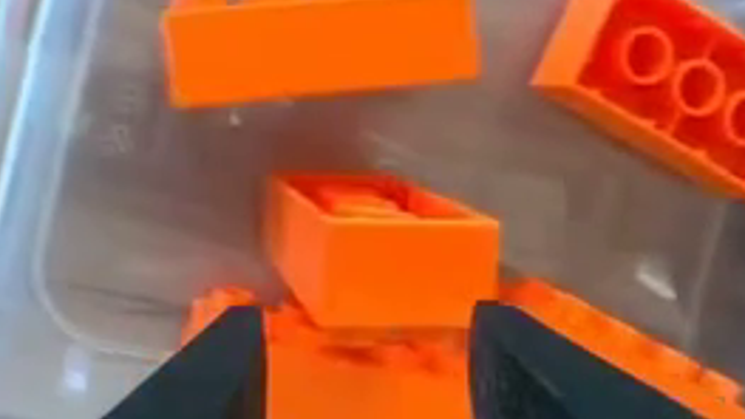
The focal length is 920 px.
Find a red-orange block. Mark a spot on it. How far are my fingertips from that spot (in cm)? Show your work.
Where the fingertips would meet: pixel (376, 341), depth ≈ 10.9 cm
Red-orange block: pixel (664, 77), depth ≈ 21.1 cm
Ahead = object depth - fingertip depth = 21.1 - 10.9 = 10.2 cm
Right of the fingertips ≈ 7.6 cm
Down from the fingertips ≈ -4.3 cm
Total distance = sqrt(ahead^2 + right^2 + down^2) = sqrt(10.2^2 + 7.6^2 + (-4.3)^2) = 13.4 cm
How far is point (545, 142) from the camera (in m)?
0.240
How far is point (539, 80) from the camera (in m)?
0.220
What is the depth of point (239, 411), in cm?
8.0
